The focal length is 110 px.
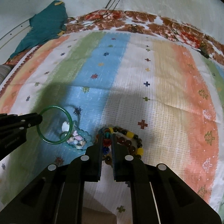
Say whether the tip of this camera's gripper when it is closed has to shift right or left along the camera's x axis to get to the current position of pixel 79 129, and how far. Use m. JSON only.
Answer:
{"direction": "left", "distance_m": 0.063}

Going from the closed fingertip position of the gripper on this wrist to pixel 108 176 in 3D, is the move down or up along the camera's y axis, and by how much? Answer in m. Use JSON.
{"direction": "down", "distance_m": 0.077}

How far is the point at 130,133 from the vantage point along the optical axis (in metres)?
0.192

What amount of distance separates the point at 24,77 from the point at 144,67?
0.465 m

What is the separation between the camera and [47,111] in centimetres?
23.1

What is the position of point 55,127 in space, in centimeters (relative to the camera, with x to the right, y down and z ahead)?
(-12.4, 3.5, 21.1)

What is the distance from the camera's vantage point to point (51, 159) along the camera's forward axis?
0.584 feet

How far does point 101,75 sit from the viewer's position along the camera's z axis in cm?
27.5

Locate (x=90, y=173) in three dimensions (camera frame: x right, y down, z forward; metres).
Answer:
(-0.014, 0.043, 0.064)

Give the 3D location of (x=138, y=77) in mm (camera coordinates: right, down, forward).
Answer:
(70, -90, 264)

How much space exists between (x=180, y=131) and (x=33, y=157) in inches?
12.86

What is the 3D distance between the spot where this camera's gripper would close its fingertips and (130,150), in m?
0.068

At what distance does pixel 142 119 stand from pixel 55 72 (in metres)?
0.305

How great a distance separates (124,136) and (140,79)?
0.158 meters

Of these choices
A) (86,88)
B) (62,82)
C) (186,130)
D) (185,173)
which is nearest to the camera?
(185,173)

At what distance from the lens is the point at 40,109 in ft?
0.763

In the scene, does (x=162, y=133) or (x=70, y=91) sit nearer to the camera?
(x=162, y=133)

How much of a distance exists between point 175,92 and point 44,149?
1.108ft

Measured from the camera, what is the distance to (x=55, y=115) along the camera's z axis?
226 millimetres

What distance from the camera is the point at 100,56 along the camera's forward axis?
32.3cm

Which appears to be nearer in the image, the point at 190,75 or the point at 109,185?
the point at 109,185

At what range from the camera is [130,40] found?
376 mm

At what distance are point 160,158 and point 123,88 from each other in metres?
0.177

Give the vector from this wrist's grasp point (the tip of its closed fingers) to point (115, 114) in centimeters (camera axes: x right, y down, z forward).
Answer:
(0.9, -3.3, 8.6)

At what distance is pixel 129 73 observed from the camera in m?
0.272

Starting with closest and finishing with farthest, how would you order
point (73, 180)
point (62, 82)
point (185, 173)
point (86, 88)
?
1. point (73, 180)
2. point (185, 173)
3. point (86, 88)
4. point (62, 82)

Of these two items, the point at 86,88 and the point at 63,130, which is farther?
the point at 86,88
